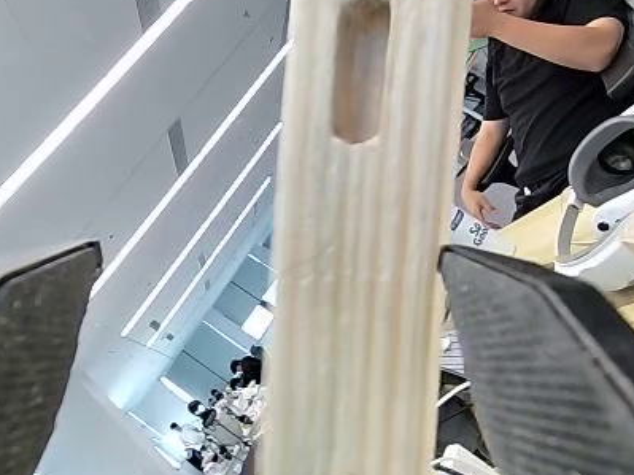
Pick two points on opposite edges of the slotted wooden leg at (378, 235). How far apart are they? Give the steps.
True span ≈ 3.5 cm
Opposite edges: (275, 227), (438, 241)
Span in the image = sqrt((438 - 275)^2 + (241 - 227)^2) = 164 px
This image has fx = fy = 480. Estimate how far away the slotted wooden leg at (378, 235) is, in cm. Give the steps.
Depth = focal length * true span / span in the image = 480 * 3.5 / 164 = 10.2 cm
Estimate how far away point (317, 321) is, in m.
0.101
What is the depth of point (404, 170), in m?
0.104
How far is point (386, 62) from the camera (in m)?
0.110
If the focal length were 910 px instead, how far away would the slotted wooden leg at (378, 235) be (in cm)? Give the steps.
Depth = focal length * true span / span in the image = 910 * 3.5 / 164 = 19.4 cm
